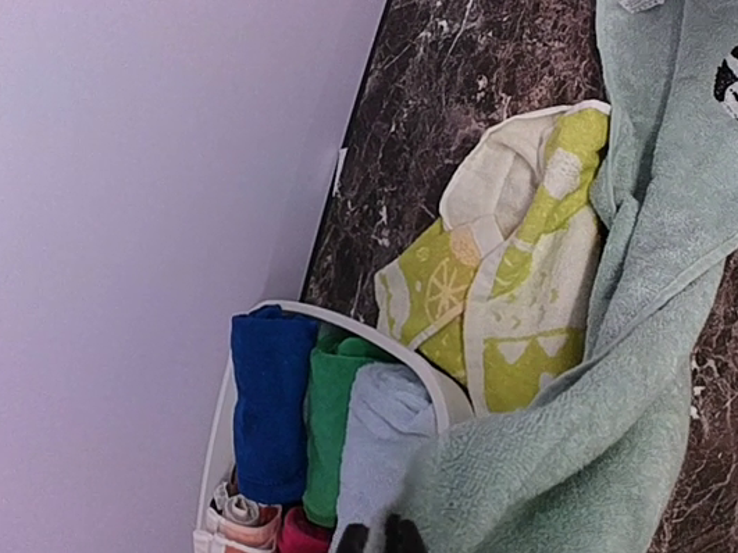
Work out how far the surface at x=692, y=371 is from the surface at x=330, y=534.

305 millimeters.

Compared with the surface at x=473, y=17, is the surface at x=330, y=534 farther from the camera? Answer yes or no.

No.

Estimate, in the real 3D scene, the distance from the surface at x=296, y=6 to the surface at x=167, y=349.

411 millimeters.

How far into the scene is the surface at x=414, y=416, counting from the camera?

293 millimeters.

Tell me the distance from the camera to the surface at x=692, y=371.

241 millimeters.

